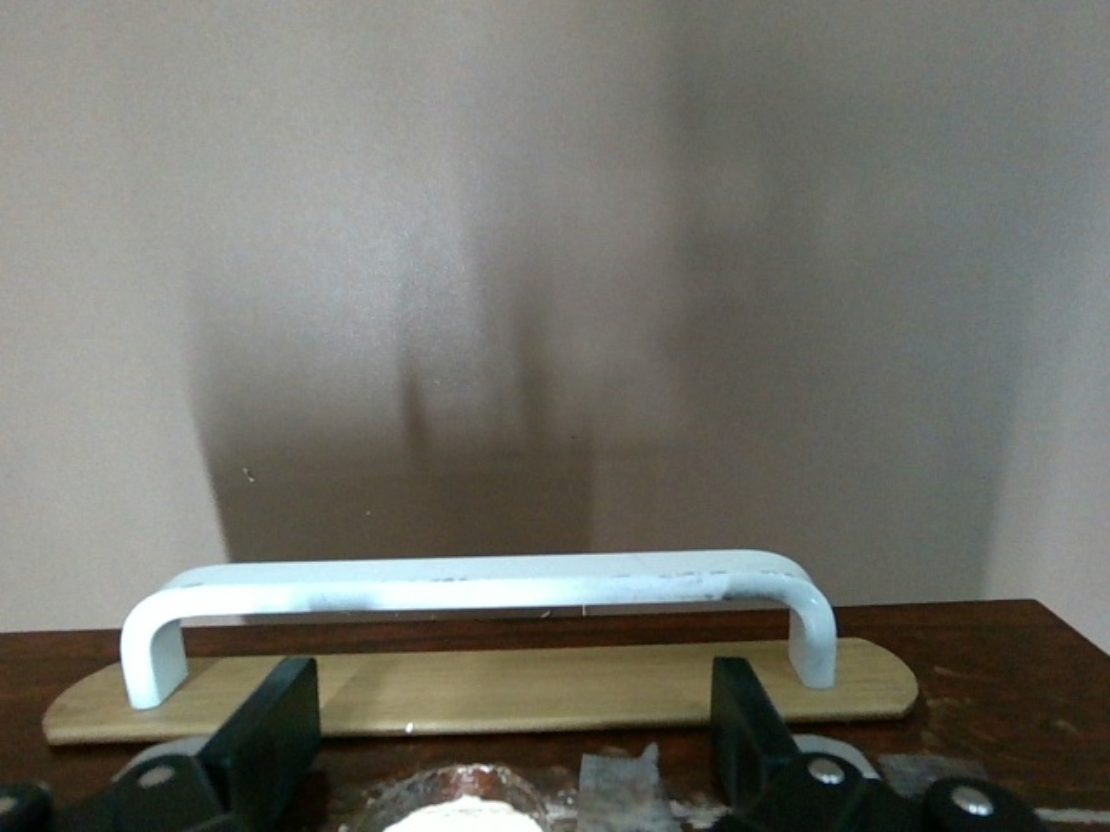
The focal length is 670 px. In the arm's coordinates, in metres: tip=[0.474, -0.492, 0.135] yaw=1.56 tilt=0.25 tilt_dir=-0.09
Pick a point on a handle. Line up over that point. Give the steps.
Handle: at (469, 586)
Spot straight below the gripper: (518, 677)
Offset right in the picture ~ -0.009 m
Offset up in the picture ~ 0.027 m
Picture right, in the arm's axes = (cos(yaw), sin(yaw)) = (cos(1.56), sin(1.56)) = (0.011, 1.000)
Picture up, in the arm's axes = (-sin(yaw), cos(yaw)) = (-1.000, 0.011)
Move = offset right * picture right + offset up * picture up = -0.009 * (0.011, 1.000) + 0.027 * (-1.000, 0.011) = (-0.027, -0.009) m
Target = tip + move = (0.474, -0.492) + (-0.027, -0.009) = (0.447, -0.501) m
Distance to move = sqrt((-0.027)**2 + (-0.009)**2) = 0.028 m
Lined up before the move (within 0.02 m)? 0.028 >= 0.02, so no
